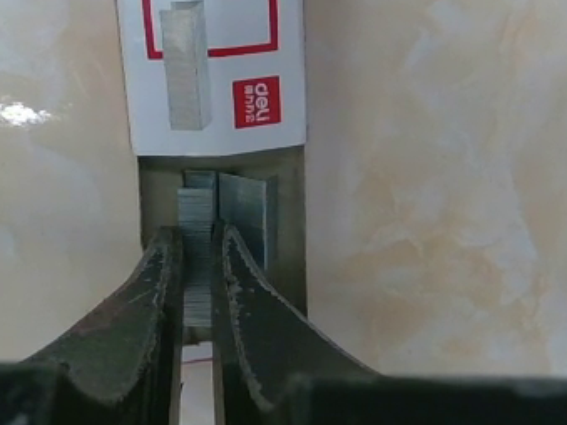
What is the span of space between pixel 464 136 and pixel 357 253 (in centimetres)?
3.8

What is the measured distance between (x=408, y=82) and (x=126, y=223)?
7.4 cm

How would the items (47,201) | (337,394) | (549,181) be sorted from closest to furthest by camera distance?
(337,394) < (47,201) < (549,181)

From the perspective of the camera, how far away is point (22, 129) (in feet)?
0.47

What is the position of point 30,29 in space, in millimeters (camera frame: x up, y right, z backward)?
(40, -55, -134)

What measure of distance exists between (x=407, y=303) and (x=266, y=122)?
6.8 centimetres

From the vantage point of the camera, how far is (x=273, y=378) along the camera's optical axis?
7.3 cm

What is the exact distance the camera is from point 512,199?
0.17 m

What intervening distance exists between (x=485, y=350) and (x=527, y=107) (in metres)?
0.07

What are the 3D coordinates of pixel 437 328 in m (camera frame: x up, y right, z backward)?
(-0.030, 0.040, -0.180)

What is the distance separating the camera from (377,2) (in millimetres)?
145

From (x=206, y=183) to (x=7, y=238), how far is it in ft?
0.16

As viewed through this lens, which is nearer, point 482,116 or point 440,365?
point 482,116

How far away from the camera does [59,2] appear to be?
13.3 cm

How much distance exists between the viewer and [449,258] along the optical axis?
0.17 meters

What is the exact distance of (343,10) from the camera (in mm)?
145

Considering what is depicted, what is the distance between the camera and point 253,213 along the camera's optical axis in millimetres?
153

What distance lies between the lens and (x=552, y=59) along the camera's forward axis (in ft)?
0.52

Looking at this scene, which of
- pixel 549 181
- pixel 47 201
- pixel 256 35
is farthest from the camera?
pixel 549 181

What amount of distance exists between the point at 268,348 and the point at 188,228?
0.211 feet

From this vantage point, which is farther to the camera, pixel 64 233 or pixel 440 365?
pixel 440 365

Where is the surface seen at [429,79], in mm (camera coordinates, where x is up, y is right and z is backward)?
(31, 34, -154)
